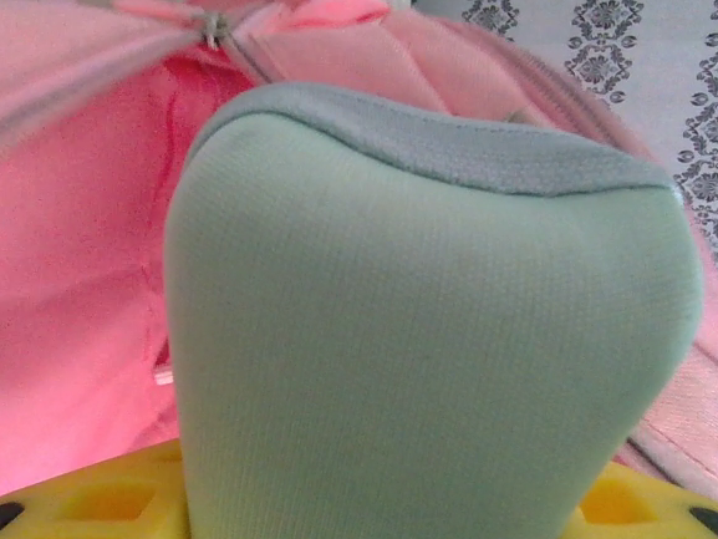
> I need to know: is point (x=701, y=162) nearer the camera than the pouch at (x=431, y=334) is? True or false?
False
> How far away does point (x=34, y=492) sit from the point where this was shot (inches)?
2.6 inches
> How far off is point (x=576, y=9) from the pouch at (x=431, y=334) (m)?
0.659 meters
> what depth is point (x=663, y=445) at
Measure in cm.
14.8 centimeters
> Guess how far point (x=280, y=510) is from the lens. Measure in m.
0.058 meters
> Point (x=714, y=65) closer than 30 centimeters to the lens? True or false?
False
